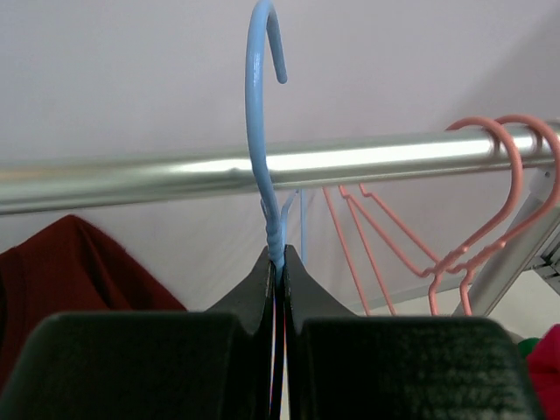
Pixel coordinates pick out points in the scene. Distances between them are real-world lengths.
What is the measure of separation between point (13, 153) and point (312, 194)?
0.334m

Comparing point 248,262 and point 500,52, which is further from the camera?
point 248,262

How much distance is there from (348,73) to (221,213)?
226mm

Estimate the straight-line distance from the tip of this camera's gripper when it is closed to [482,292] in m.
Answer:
0.177

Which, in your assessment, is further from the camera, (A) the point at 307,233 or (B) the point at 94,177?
(A) the point at 307,233

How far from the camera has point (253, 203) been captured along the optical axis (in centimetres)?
44.8

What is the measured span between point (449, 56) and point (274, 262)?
1.240 feet

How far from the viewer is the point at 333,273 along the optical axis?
0.609 metres

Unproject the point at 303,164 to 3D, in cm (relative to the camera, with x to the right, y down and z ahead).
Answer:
(0.8, -1.9, 13.5)

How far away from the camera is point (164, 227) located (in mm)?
434

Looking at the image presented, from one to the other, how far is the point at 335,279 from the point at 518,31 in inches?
17.34

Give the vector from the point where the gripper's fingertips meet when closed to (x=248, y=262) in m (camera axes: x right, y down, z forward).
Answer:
(-0.052, 0.059, 0.375)

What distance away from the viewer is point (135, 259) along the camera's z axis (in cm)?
45.4

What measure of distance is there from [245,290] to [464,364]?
0.070 m

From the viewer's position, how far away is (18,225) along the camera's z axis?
14.81 inches

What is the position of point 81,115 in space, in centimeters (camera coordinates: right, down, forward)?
(-19.0, -9.1, 31.9)

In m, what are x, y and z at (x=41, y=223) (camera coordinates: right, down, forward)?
(-0.272, 0.012, 0.381)

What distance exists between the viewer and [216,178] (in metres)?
0.132

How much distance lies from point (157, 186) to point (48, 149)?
0.278 m

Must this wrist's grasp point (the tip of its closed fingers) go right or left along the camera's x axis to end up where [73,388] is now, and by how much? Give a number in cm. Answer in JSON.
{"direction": "left", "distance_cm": 1.7}

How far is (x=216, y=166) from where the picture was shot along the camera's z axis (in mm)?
130

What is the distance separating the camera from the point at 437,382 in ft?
0.099

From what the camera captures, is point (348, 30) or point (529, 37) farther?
point (529, 37)

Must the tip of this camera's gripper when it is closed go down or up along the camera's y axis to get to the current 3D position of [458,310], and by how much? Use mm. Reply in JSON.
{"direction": "down", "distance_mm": 61}

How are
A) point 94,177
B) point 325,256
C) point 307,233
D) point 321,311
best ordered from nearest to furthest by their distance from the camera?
point 321,311
point 94,177
point 307,233
point 325,256

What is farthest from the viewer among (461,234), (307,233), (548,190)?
(461,234)

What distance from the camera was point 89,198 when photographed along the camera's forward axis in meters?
0.125
